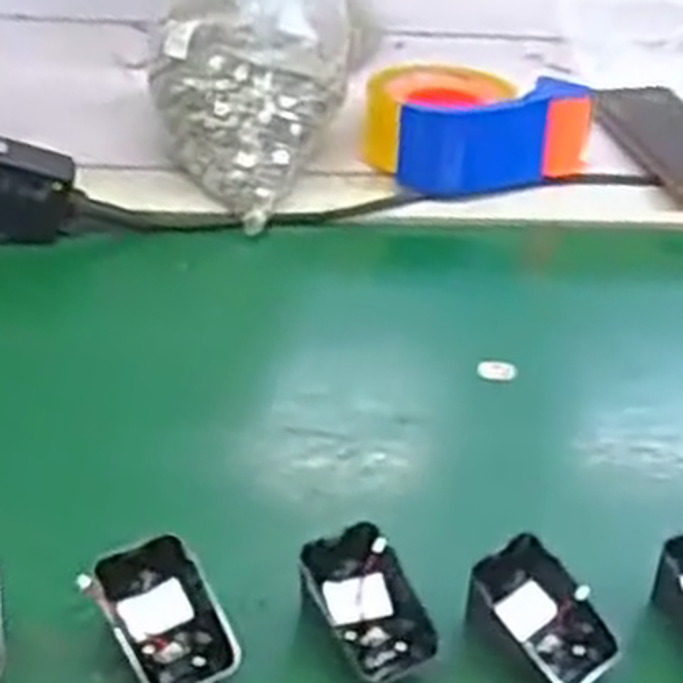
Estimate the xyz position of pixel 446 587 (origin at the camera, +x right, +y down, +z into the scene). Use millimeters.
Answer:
(50, 117, 596)

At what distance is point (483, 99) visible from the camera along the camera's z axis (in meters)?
0.878

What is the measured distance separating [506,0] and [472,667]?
2.417 ft

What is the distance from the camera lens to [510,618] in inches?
22.15

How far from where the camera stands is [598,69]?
101.0 centimetres

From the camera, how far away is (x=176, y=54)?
797 millimetres

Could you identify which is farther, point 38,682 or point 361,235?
point 361,235

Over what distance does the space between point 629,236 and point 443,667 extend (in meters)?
0.404

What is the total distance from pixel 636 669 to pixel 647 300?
34.6 centimetres

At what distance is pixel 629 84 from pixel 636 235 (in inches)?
8.26

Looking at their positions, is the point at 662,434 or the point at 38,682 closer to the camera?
the point at 38,682

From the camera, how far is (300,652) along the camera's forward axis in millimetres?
566

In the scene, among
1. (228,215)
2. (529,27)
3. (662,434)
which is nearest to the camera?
(662,434)

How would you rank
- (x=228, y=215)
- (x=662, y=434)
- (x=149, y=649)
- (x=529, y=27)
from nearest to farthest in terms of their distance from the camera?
(x=149, y=649), (x=662, y=434), (x=228, y=215), (x=529, y=27)

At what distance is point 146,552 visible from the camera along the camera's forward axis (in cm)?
54.3

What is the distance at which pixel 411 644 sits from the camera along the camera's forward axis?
1.801 feet

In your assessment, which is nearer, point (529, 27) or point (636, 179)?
point (636, 179)

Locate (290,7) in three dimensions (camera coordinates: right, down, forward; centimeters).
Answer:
(-3.0, -20.0, 74.4)

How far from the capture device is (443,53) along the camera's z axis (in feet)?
3.466

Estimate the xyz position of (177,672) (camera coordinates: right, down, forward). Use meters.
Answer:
(-0.069, 0.140, 0.532)

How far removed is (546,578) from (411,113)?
378 mm

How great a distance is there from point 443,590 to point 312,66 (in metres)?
0.381

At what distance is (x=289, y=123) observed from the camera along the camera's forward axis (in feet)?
2.676
